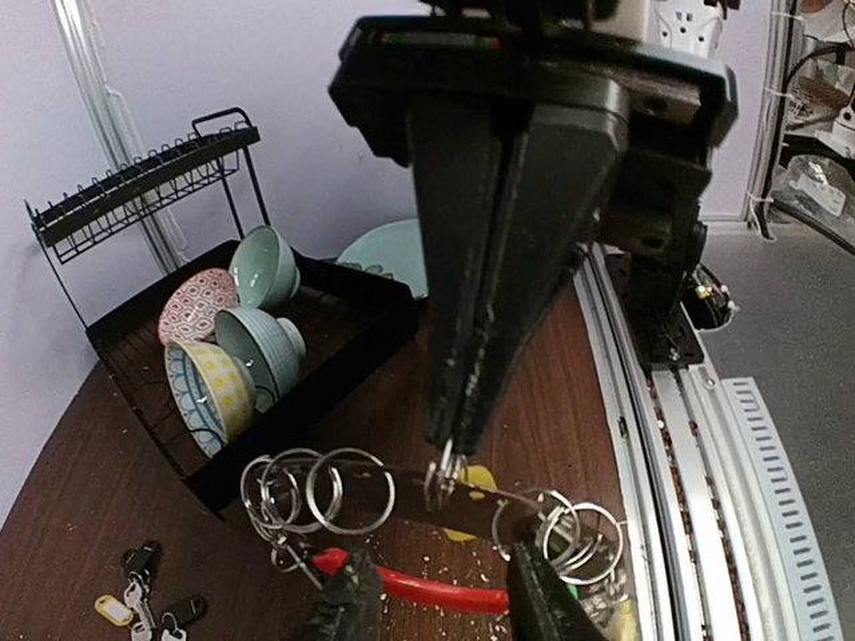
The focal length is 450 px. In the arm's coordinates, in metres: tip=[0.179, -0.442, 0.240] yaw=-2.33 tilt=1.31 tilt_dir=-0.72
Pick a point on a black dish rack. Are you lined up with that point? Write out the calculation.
Black dish rack: at (322, 402)
Spot straight below the gripper: below the image
Offset right in the image ≈ -0.137 m
Offset up in the image ≈ 0.216 m
Image right, in the arm's axes = (cos(yaw), sin(yaw)) = (cos(-2.33), sin(-2.33)) = (-0.688, -0.725)
Image up, in the arm's axes = (-sin(yaw), cos(yaw)) = (0.725, -0.688)
Move = offset right × image right + offset up × image up = -0.137 × (-0.688, -0.725) + 0.216 × (0.725, -0.688) = (0.251, -0.049) m
Target = tip + move = (0.179, -0.442) + (0.251, -0.049) = (0.430, -0.491) m
Distance to move = √(0.251² + (-0.049)²) = 0.256 m
Lined up (within 0.02 m)? 0.256 ≥ 0.02, so no
